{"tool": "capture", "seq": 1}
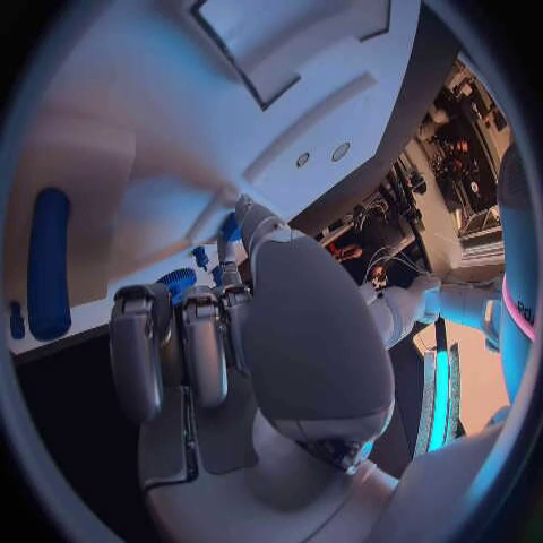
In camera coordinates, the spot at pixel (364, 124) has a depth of 3.9 in.
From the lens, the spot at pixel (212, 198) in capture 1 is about 4.1 in away.
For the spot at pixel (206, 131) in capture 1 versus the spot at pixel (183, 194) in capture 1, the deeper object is the spot at pixel (183, 194) in capture 1.
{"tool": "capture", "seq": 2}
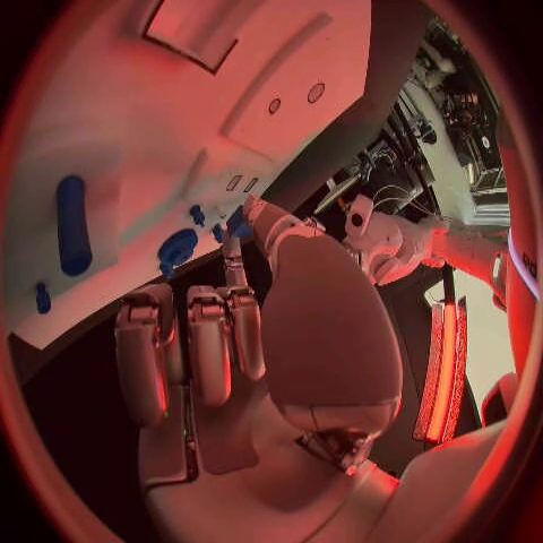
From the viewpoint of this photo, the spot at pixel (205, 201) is 6.7 in away.
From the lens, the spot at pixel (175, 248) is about 7.2 in away.
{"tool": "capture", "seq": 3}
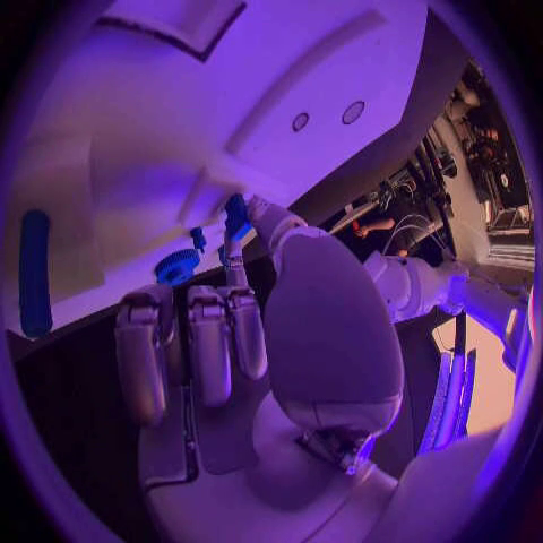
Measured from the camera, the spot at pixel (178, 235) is 5.4 in away.
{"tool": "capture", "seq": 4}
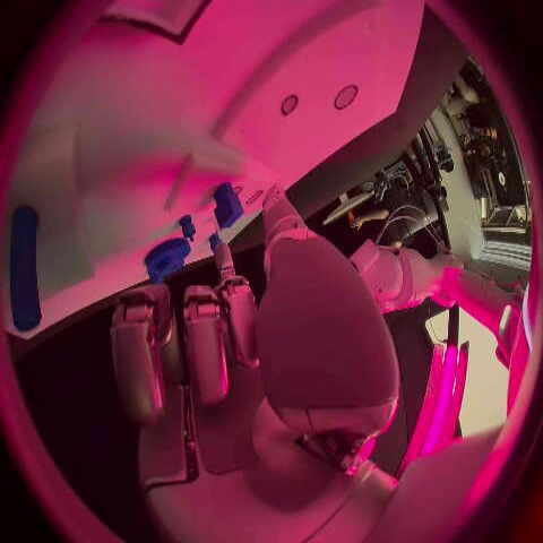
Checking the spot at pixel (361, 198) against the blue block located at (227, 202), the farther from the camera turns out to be the spot at pixel (361, 198).
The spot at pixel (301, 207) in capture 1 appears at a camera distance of 8.5 in.
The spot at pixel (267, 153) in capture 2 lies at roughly 6.3 in from the camera.
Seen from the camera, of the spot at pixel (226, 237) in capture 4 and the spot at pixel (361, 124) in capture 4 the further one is the spot at pixel (226, 237) in capture 4.
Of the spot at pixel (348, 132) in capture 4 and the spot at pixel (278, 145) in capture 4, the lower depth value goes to the spot at pixel (278, 145) in capture 4.
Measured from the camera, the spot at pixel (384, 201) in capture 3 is 39.6 in away.
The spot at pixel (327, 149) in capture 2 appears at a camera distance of 10.6 in.
